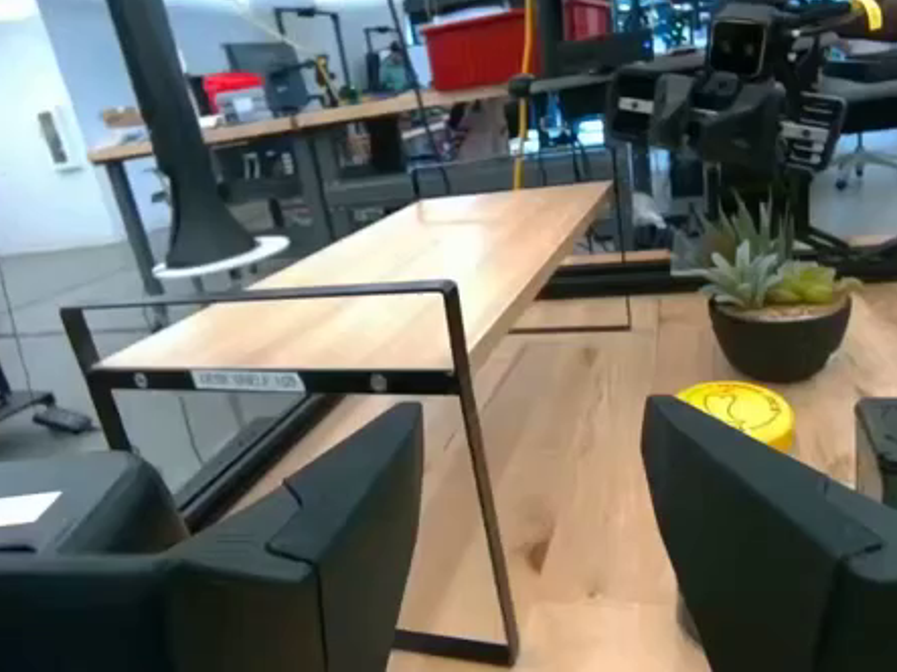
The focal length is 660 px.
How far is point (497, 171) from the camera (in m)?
2.545
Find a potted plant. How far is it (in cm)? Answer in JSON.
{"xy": [780, 296], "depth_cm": 47.6}
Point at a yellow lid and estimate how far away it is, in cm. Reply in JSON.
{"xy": [740, 401], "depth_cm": 26.5}
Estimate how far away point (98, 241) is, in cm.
477.2
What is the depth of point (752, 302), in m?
0.479
